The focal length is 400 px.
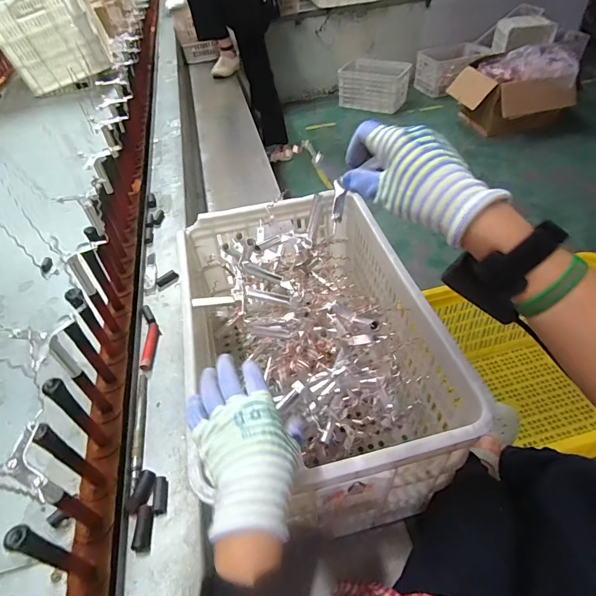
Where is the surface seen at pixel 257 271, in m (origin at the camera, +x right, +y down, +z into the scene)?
(-0.065, -0.044, 0.647)

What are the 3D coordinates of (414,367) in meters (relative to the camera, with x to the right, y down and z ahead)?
(0.188, 0.112, 0.648)

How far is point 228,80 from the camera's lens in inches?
94.06

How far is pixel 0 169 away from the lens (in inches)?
50.29

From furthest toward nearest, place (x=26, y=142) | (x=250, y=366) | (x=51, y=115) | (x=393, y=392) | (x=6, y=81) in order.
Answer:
1. (x=6, y=81)
2. (x=51, y=115)
3. (x=26, y=142)
4. (x=393, y=392)
5. (x=250, y=366)

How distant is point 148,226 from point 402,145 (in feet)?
2.520

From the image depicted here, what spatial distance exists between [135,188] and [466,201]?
3.109 ft

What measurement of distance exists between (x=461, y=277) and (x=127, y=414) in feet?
1.622

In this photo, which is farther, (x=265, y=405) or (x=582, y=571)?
(x=582, y=571)

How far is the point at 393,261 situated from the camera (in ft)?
2.130

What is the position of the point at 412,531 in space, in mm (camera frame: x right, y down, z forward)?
(181, 368, 632)

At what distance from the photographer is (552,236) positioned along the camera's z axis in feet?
0.974

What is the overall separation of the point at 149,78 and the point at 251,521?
6.579 feet

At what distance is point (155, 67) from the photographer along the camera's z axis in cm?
190.6

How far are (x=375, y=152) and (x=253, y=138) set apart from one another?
5.068 ft

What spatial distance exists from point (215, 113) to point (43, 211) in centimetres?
116.2

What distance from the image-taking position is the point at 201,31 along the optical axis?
240.8 centimetres

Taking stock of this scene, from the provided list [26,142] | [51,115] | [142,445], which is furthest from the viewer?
[51,115]

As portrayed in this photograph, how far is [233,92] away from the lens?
2.230 m

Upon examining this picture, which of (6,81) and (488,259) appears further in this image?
(6,81)

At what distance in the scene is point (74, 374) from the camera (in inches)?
20.24

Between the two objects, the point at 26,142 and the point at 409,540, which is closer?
the point at 409,540

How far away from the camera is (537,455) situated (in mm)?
596
